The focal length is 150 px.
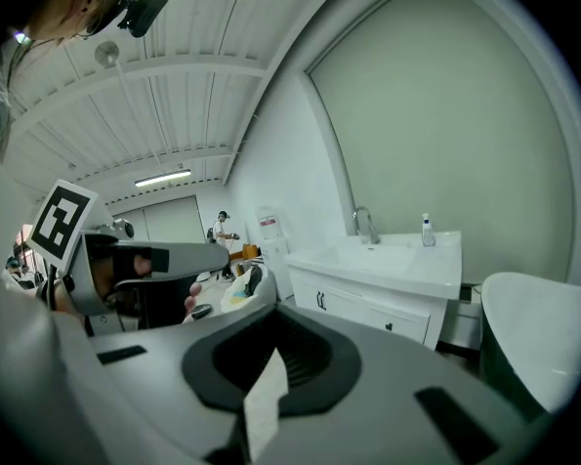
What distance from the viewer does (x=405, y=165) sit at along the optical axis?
0.78 meters

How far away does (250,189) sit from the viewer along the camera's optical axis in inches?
101.40

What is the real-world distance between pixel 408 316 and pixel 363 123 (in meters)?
1.24

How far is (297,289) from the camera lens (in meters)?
1.08

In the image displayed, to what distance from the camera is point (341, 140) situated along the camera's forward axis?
3.654 feet

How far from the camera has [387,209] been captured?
3.144 ft

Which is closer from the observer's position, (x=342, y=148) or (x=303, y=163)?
(x=342, y=148)

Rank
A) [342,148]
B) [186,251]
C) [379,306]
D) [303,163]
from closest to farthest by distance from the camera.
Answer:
[186,251] < [379,306] < [342,148] < [303,163]

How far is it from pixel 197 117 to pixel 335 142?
6.630 feet

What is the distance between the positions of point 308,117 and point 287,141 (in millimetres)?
367

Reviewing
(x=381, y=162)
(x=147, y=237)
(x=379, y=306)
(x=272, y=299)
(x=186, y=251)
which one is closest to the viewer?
(x=186, y=251)

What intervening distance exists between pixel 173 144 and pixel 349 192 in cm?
285.4

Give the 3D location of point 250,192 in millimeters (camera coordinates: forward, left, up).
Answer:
(2623, 738, 736)

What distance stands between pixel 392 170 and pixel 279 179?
48.31 inches

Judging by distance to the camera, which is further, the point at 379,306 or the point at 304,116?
the point at 304,116

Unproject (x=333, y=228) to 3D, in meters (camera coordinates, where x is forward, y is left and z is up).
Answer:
(1.235, -0.366, 0.038)

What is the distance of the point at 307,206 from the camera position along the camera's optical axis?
1.45 meters

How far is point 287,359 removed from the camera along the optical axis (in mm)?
86

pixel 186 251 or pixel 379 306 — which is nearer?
pixel 186 251

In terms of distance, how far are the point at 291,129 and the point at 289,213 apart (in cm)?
92.3

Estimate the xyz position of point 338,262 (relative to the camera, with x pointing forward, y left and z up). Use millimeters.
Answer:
(1067, -359, -222)

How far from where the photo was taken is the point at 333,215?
3.956 ft

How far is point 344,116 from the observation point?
1017 millimetres
